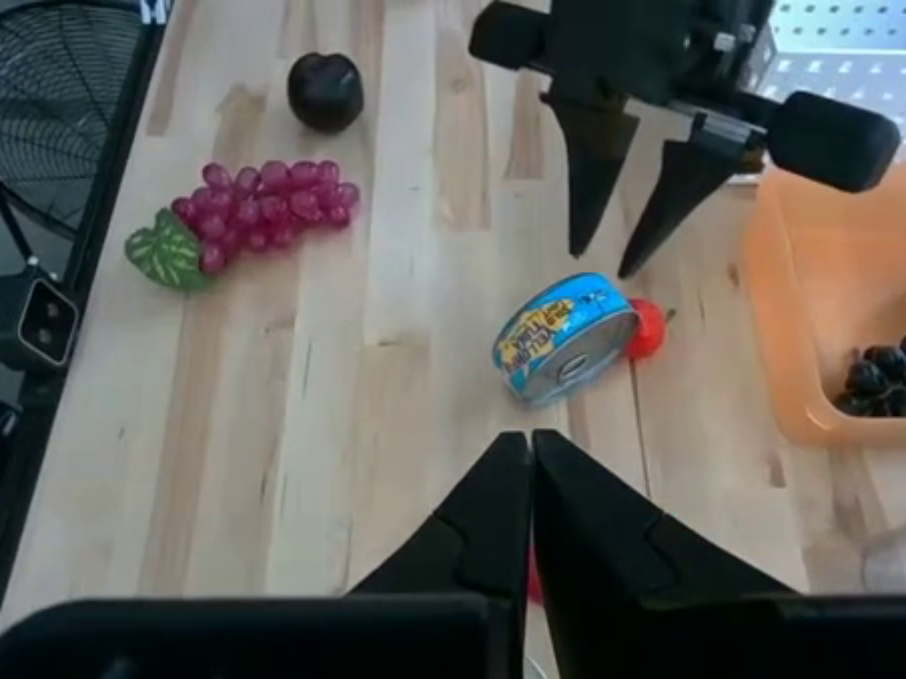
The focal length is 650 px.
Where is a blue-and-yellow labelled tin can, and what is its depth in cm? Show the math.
Pixel: (566, 337)
Opposite edges: (507, 380), (621, 294)
Size in pixels = sqrt((621 - 507)^2 + (380 - 294)^2) = 143 px
Real size: about 7.9 cm
Distance from the camera = focal length * real size / size in pixels = 650 * 7.9 / 143 = 35.9 cm
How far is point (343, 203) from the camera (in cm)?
46.0
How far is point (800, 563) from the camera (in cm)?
37.7
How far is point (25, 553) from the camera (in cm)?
36.3
